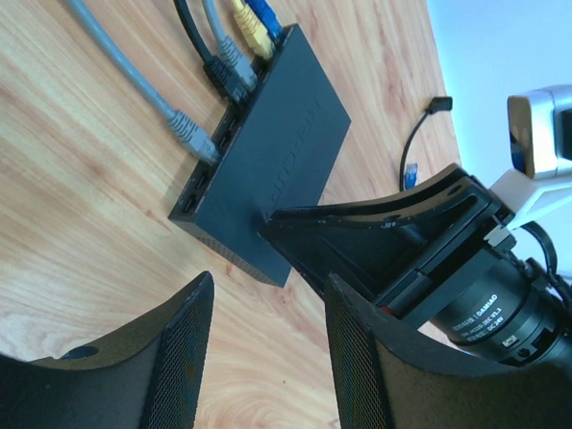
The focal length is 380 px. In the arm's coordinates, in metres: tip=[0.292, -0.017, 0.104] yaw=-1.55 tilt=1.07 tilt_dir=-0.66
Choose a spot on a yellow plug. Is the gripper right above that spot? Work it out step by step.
Yellow plug: pixel (255, 31)
Going straight down, the gripper lands at: (139, 256)
Offset right in the picture ≈ 0.073 m
Offset up in the picture ≈ 0.139 m
Picture right, in the arm's axes = (cos(yaw), sin(yaw)) = (cos(-1.55), sin(-1.55)) = (0.021, -1.000)
Picture up, in the arm's axes = (-sin(yaw), cos(yaw)) = (1.000, 0.021)
Move = offset right × picture right + offset up × picture up = 0.073 × (0.021, -1.000) + 0.139 × (1.000, 0.021) = (0.141, -0.070) m
Target = tip + move = (0.292, -0.017) + (0.141, -0.070) = (0.433, -0.087) m
Length of the move = √(0.141² + (-0.070)²) = 0.157 m
Lined up (within 0.02 m)? 0.157 ≥ 0.02, so no
